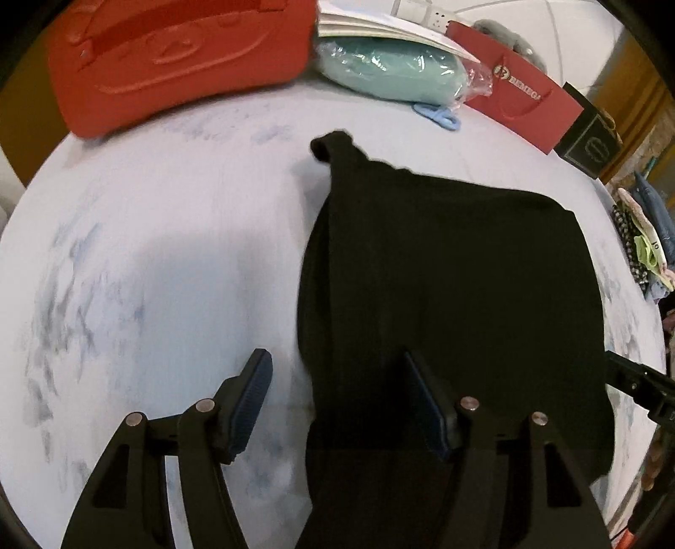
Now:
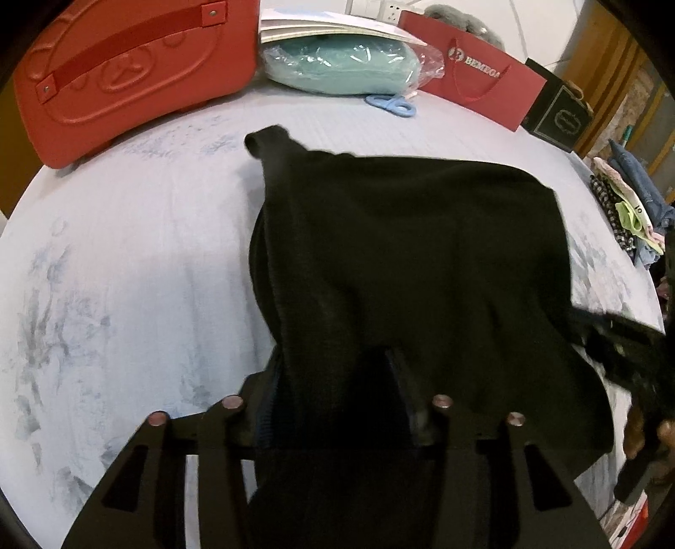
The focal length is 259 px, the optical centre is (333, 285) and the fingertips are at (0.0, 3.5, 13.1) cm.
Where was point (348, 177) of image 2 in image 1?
[405, 191]
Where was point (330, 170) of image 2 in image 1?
[389, 183]
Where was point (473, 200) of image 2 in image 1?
[513, 224]
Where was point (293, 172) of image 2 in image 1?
[357, 181]
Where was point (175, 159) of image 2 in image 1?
[223, 144]
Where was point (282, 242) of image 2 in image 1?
[342, 249]
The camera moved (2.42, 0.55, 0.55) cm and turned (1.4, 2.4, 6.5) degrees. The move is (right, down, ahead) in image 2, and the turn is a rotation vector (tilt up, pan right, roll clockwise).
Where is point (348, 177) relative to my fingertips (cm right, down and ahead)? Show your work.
Same point in image 1: (405, 191)
Lens distortion: too large to triangulate
Depth ≈ 16.8 cm
Right of the camera ≈ 1.0 cm
Down from the camera ≈ -7.5 cm
Offset = (right, down, depth) − fingertips = (1.0, -7.5, 16.8) − (0.0, 3.5, 13.1) = (1.0, -11.0, 3.7) cm
Between the fingers? no
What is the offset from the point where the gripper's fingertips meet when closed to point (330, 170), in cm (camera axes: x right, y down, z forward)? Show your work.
Same point in image 1: (389, 183)
Lens distortion: too large to triangulate
Depth ≈ 16.6 cm
Right of the camera ≈ -0.3 cm
Down from the camera ≈ -7.9 cm
Offset = (right, down, depth) − fingertips = (-0.3, -7.9, 16.6) − (0.0, 3.5, 13.1) = (-0.3, -11.4, 3.5) cm
Between the fingers? no
